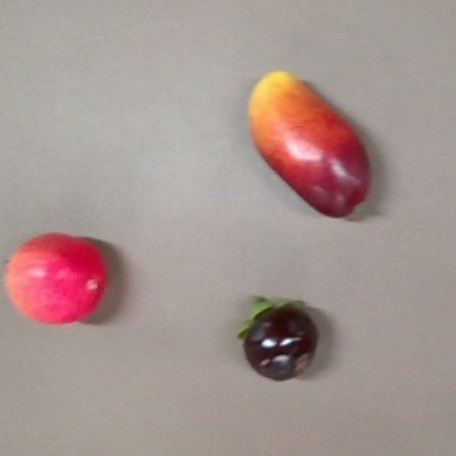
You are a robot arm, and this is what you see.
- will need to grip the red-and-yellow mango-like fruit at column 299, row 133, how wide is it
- My estimate is 6.3 centimetres.
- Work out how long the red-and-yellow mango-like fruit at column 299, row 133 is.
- Approximately 11.7 centimetres.
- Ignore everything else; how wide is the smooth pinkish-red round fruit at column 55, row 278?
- About 8.0 centimetres.
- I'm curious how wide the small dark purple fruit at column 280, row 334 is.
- I'd say 6.1 centimetres.
